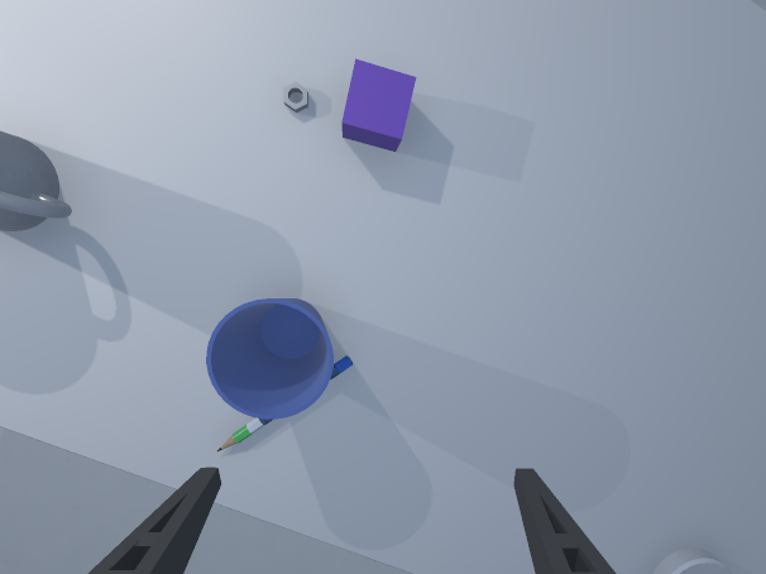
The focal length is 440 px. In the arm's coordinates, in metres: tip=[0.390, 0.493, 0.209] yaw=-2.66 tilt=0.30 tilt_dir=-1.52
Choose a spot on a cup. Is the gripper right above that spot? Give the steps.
Cup: at (271, 358)
Spot straight below the gripper: (353, 308)
Offset right in the image: about -0.073 m
Offset up in the image: about -0.040 m
Image right, in the arm's axes = (cos(yaw), sin(yaw)) = (cos(-2.66), sin(-2.66)) = (-0.886, -0.463)
Image up, in the arm's axes = (-sin(yaw), cos(yaw)) = (0.463, -0.886)
Move = offset right * image right + offset up * image up = -0.073 * (-0.886, -0.463) + (-0.040) * (0.463, -0.886) = (0.046, 0.069) m
Goal = tip + move = (0.390, 0.493) + (0.046, 0.069) = (0.436, 0.562) m
Distance to move = sqrt(0.046^2 + 0.069^2) = 0.083 m
Lined up (within 0.02 m)? 0.083 >= 0.02, so no
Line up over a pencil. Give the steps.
Pencil: at (259, 424)
Spot straight below the gripper: (353, 308)
Offset right in the image: about -0.086 m
Offset up in the image: about -0.102 m
Image right, in the arm's axes = (cos(yaw), sin(yaw)) = (cos(-2.66), sin(-2.66)) = (-0.886, -0.463)
Image up, in the arm's axes = (-sin(yaw), cos(yaw)) = (0.463, -0.886)
Move = offset right * image right + offset up * image up = -0.086 * (-0.886, -0.463) + (-0.102) * (0.463, -0.886) = (0.029, 0.130) m
Goal = tip + move = (0.390, 0.493) + (0.029, 0.130) = (0.419, 0.623) m
Distance to move = sqrt(0.029^2 + 0.130^2) = 0.133 m
Lined up to begin with (within 0.02 m)? 0.133 >= 0.02, so no
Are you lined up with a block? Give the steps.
Block: at (377, 105)
Spot straight below the gripper: (353, 308)
Offset right in the image: about 0.020 m
Offset up in the image: about 0.165 m
Image right, in the arm's axes = (cos(yaw), sin(yaw)) = (cos(-2.66), sin(-2.66)) = (-0.886, -0.463)
Image up, in the arm's axes = (-sin(yaw), cos(yaw)) = (0.463, -0.886)
Move = offset right * image right + offset up * image up = 0.020 * (-0.886, -0.463) + 0.165 * (0.463, -0.886) = (0.059, -0.155) m
Goal = tip + move = (0.390, 0.493) + (0.059, -0.155) = (0.449, 0.338) m
Distance to move = sqrt(0.059^2 + (-0.155)^2) = 0.166 m
Lined up (within 0.02 m)? 0.166 >= 0.02, so no
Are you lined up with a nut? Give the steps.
Nut: at (290, 91)
Spot straight below the gripper: (353, 308)
Offset right in the image: about -0.050 m
Offset up in the image: about 0.185 m
Image right, in the arm's axes = (cos(yaw), sin(yaw)) = (cos(-2.66), sin(-2.66)) = (-0.886, -0.463)
Image up, in the arm's axes = (-sin(yaw), cos(yaw)) = (0.463, -0.886)
Move = offset right * image right + offset up * image up = -0.050 * (-0.886, -0.463) + 0.185 * (0.463, -0.886) = (0.130, -0.141) m
Goal = tip + move = (0.390, 0.493) + (0.130, -0.141) = (0.520, 0.352) m
Distance to move = sqrt(0.130^2 + (-0.141)^2) = 0.192 m
Lined up (within 0.02 m)? 0.192 >= 0.02, so no
